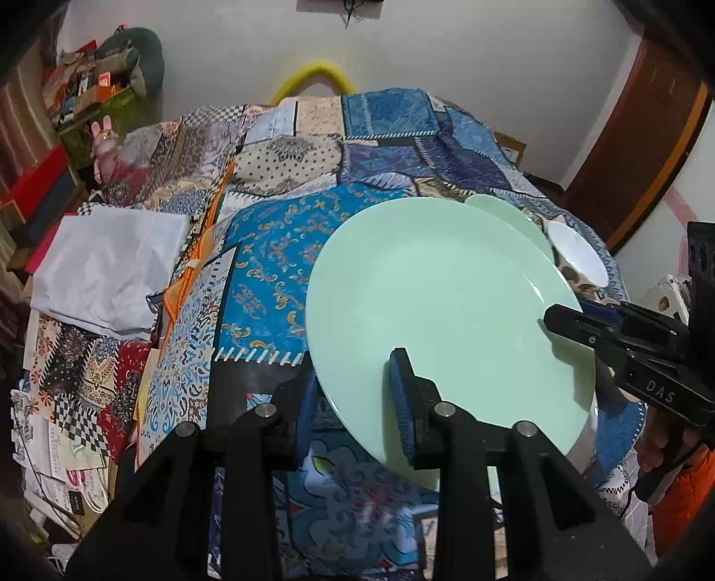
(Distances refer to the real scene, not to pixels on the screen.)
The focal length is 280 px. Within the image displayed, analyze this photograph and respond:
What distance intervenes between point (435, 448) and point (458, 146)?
0.698m

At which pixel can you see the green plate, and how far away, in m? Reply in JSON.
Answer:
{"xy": [438, 304], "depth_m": 0.147}

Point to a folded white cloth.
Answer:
(107, 268)

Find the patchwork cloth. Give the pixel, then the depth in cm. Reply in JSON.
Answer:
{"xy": [268, 250], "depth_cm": 28.6}

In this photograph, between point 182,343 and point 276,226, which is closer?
point 182,343

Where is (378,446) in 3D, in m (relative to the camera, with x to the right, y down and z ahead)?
(0.008, 0.060, 0.093)

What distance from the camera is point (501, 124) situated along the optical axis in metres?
1.428

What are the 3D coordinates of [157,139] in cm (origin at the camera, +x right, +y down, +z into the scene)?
(-62.3, -46.5, 58.5)

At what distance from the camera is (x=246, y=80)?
1.056 meters

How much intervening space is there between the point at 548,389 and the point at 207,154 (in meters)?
0.920

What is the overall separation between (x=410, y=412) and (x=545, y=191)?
2.533 metres

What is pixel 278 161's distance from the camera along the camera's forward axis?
50.0 centimetres

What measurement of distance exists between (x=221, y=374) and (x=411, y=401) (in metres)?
0.185

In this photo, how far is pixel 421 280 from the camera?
0.150 meters

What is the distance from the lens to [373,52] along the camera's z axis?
1.032 metres

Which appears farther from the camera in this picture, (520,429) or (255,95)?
(255,95)

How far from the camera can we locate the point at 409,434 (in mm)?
72

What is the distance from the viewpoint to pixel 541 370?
136 millimetres

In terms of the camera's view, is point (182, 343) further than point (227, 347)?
Yes

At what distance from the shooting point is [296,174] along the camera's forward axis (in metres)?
0.511
